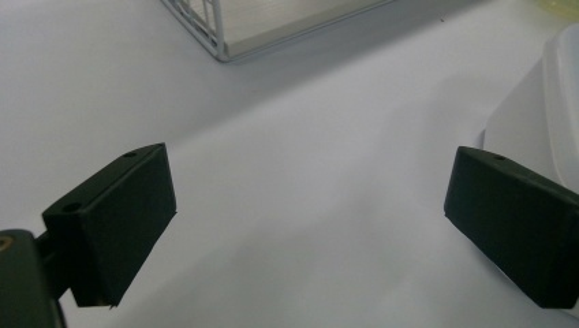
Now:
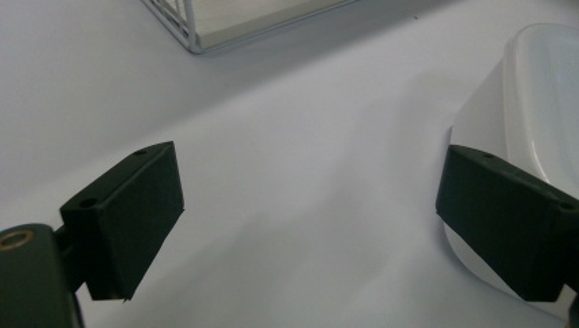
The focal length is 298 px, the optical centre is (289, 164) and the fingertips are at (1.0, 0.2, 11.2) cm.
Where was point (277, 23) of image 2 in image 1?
[303, 30]
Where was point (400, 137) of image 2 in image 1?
[429, 141]
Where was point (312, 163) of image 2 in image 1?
[333, 169]
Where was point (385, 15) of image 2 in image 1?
[411, 19]
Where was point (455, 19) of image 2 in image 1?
[485, 20]
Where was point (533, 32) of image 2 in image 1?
[576, 29]
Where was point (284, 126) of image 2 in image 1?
[308, 132]
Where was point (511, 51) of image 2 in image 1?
[551, 50]
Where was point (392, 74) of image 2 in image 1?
[420, 78]
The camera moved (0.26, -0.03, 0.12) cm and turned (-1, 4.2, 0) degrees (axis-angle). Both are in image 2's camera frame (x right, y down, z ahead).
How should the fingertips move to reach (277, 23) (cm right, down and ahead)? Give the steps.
Match in image 1: (303, 30)
Lens distortion: small
Corrected for the turn = (303, 30) rotated by (1, -4.2, 0) degrees = (281, 24)
Disparity in x = 281 - 277 = 4 px, too small to triangulate
Estimated depth ≈ 22.2 cm
Right of the camera = (x - centre x) × depth / focal length = (277 - 289) × 22.2 / 298 = -0.9 cm
Down from the camera = (y - centre y) × depth / focal length = (23 - 164) × 22.2 / 298 = -10.5 cm
From the fingertips = (right, down, depth) - fingertips = (-0.9, -10.5, 22.2) - (1.0, 0.2, 11.2) = (-1.9, -10.7, 11.0) cm
Between the fingers? no
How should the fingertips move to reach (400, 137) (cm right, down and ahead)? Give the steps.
Match in image 1: (429, 141)
Lens distortion: small
Corrected for the turn = (429, 141) rotated by (1, -4.2, 0) degrees = (403, 137)
Disparity in x = 403 - 400 = 3 px, too small to triangulate
Estimated depth ≈ 18.1 cm
Right of the camera = (x - centre x) × depth / focal length = (400 - 289) × 18.1 / 298 = 6.7 cm
Down from the camera = (y - centre y) × depth / focal length = (137 - 164) × 18.1 / 298 = -1.6 cm
From the fingertips = (right, down, depth) - fingertips = (6.7, -1.6, 18.1) - (1.0, 0.2, 11.2) = (5.7, -1.8, 6.9) cm
Between the fingers? no
